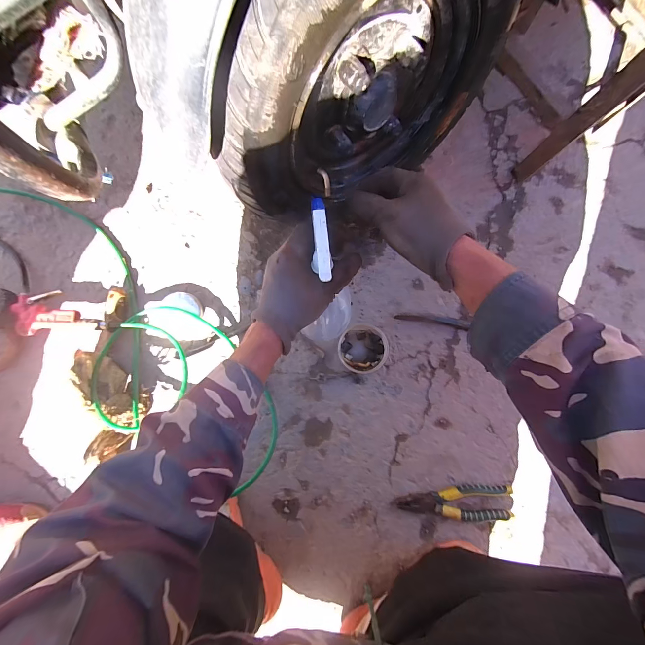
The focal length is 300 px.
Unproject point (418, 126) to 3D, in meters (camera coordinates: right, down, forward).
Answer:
(0.123, -0.250, 0.388)

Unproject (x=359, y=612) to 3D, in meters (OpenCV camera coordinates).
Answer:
(0.062, 0.483, 0.506)

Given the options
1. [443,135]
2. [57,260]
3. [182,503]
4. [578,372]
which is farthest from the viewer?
[57,260]

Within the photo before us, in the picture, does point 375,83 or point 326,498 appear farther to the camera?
point 326,498

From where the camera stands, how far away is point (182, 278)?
0.588 metres

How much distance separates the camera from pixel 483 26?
0.938 feet

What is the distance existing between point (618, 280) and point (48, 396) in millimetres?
1084

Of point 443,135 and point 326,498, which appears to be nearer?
point 443,135

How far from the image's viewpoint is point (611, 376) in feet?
0.699

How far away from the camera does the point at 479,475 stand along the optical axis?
536 millimetres

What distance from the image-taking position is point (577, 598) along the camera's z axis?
244mm

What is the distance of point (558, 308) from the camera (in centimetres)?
23.6

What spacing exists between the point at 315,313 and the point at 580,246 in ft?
1.812

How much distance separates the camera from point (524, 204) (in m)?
0.571

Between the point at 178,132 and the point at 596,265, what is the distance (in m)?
0.699

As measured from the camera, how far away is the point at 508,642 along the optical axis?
0.257m

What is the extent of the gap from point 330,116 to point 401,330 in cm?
35.9

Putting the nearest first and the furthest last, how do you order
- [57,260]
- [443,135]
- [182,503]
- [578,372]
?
[578,372]
[182,503]
[443,135]
[57,260]

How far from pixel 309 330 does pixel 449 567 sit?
36.5 cm

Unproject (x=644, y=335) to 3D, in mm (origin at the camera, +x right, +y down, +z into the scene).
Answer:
(577, 23, 544)

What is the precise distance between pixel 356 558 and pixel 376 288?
47.5cm

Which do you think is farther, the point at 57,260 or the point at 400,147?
the point at 57,260

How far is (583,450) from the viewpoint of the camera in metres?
0.227
